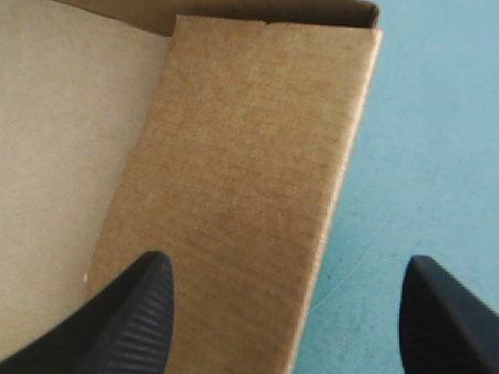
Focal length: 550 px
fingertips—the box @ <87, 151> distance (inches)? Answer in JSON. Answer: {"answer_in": 7.0}
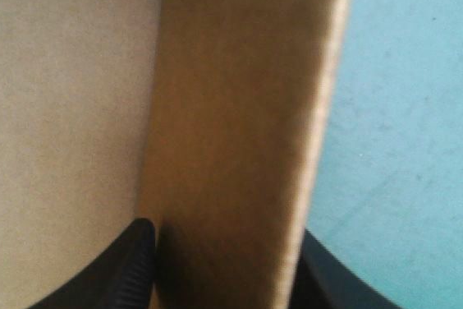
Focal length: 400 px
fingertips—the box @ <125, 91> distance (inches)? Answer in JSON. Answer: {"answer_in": 2.6}
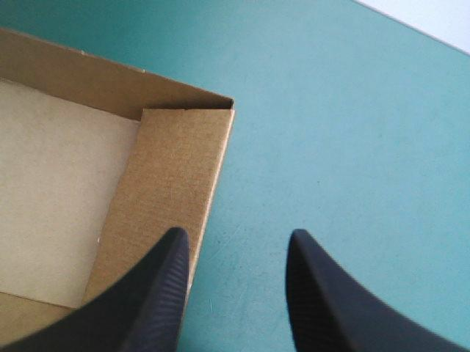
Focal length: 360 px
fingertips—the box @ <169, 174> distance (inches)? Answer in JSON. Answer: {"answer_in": 6.6}
